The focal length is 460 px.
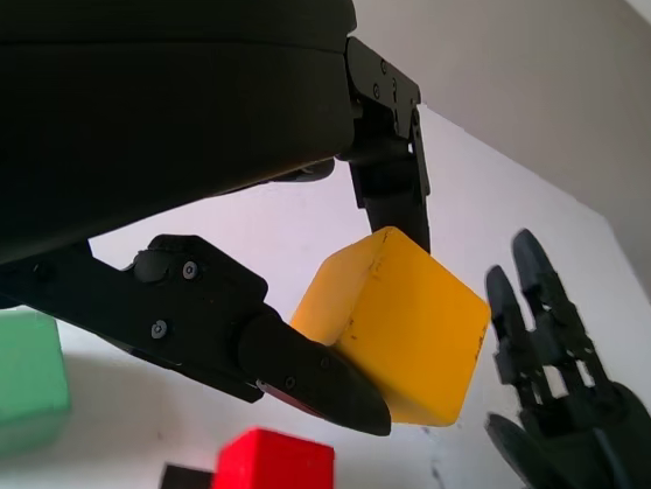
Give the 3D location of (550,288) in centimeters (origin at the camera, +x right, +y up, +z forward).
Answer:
(11.7, -2.3, 24.1)

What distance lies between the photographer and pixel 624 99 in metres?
0.63

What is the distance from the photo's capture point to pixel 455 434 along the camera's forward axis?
0.34 metres

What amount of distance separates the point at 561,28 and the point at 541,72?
5.6cm

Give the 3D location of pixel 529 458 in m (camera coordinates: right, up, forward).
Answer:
(0.092, -0.096, 0.206)

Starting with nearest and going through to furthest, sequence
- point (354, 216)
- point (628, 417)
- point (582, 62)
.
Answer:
point (628, 417)
point (354, 216)
point (582, 62)

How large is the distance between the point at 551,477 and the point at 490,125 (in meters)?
0.54

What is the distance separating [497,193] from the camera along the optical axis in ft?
1.98

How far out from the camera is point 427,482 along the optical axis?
0.31 m

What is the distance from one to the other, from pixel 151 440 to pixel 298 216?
0.683 ft

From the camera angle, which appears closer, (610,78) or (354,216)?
(354,216)

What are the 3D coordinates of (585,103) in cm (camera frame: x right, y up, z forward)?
(35.4, 19.3, 63.0)

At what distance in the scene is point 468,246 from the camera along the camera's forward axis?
496 mm

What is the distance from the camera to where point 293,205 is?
15.38 inches

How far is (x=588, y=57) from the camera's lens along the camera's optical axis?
58.4 cm

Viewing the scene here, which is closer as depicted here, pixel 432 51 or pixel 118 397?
pixel 118 397

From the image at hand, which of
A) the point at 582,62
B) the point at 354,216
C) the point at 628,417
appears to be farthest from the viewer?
the point at 582,62

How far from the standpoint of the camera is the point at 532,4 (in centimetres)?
53.5

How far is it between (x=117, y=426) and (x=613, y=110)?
2.321 feet

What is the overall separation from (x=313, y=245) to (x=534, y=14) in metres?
0.41

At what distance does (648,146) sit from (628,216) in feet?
0.49

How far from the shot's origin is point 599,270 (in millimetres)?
655
